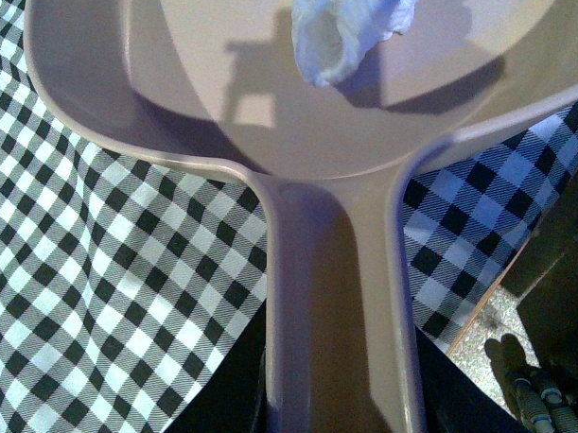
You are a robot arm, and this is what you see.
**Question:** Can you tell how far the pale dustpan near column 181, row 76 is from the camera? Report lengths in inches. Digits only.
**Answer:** 7.1

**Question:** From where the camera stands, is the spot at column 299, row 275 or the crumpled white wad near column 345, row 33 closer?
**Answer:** spot at column 299, row 275

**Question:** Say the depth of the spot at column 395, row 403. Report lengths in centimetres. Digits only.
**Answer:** 6.7

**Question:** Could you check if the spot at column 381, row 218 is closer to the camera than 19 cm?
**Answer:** Yes.

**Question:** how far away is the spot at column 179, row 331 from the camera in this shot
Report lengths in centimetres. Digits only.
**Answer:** 17.7

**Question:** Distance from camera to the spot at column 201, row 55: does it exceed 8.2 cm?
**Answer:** Yes.

